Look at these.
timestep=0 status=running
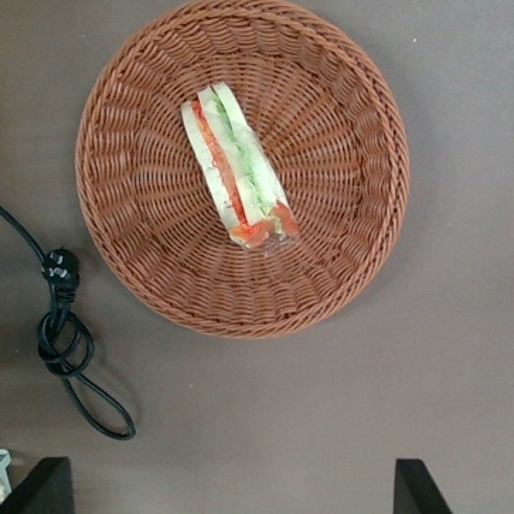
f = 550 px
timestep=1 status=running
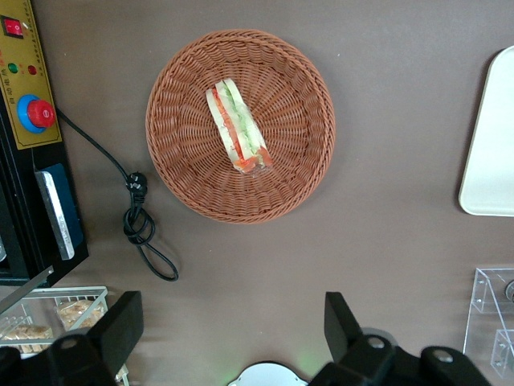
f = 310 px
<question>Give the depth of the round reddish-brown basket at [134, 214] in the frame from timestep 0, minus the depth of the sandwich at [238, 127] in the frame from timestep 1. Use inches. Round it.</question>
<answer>4in</answer>
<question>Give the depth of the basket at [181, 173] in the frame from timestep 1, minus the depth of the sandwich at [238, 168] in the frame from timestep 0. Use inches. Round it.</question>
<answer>3in</answer>
